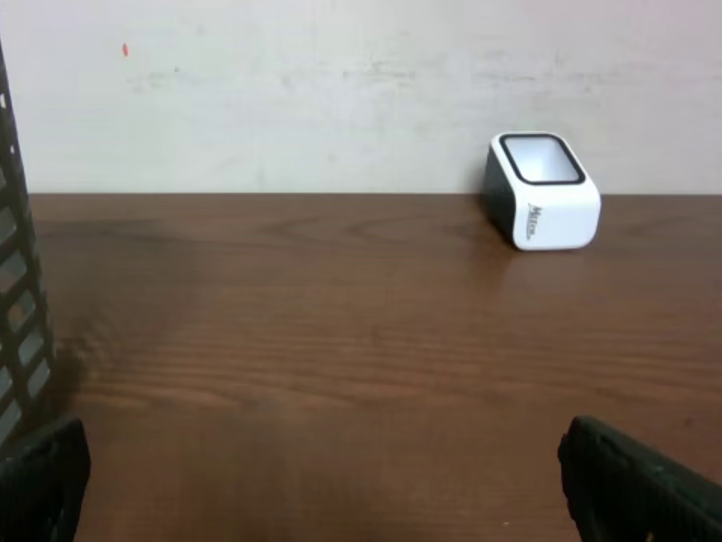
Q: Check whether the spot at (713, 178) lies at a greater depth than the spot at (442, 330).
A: yep
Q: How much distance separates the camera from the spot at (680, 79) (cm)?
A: 57.8
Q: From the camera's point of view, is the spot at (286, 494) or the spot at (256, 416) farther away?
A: spot at (256, 416)
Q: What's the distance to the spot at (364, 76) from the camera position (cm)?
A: 53.5
